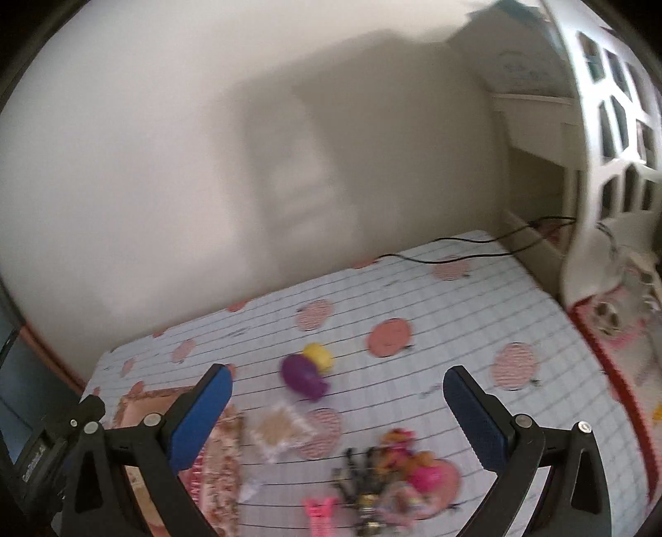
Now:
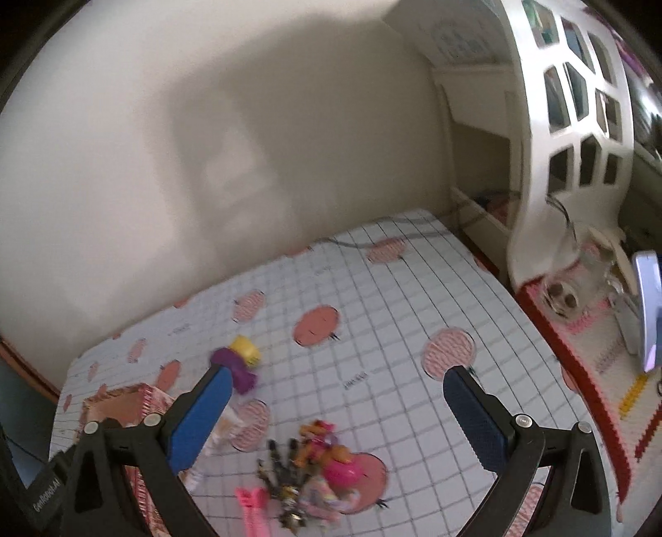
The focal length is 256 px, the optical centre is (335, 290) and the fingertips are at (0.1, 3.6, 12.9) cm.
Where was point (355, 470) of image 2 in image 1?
[438, 475]
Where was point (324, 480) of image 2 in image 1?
[408, 486]
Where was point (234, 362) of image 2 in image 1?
[306, 369]
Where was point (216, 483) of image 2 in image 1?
[277, 491]
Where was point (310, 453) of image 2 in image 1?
[392, 460]
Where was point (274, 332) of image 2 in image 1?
[344, 342]
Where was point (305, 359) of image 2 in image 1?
[380, 369]
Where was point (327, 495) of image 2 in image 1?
[413, 500]
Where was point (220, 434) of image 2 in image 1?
[288, 441]
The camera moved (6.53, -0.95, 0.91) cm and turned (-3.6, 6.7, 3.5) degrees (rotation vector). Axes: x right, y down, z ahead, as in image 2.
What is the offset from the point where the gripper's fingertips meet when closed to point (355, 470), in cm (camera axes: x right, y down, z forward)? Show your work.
Match in image 1: (438, 475)
Lens distortion: too large to triangulate
Estimated depth ≈ 19.0 cm
Right of the camera ≈ 1.8 cm
Down from the camera ≈ 16.5 cm
Offset = (right, down, depth) − fingertips = (1.8, 16.5, 19.0) − (0.1, 3.6, 12.9) = (1.7, 12.9, 6.1) cm
If I closed now, would that point be between the fingertips? no
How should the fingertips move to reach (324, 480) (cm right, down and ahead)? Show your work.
Match in image 1: (408, 486)
Lens distortion: too large to triangulate
Estimated depth ≈ 19.4 cm
Right of the camera ≈ -1.1 cm
Down from the camera ≈ 18.2 cm
Offset = (right, down, depth) − fingertips = (-1.1, 18.2, 19.4) − (0.1, 3.6, 12.9) = (-1.2, 14.6, 6.5) cm
If I closed now, would that point be between the fingertips? no
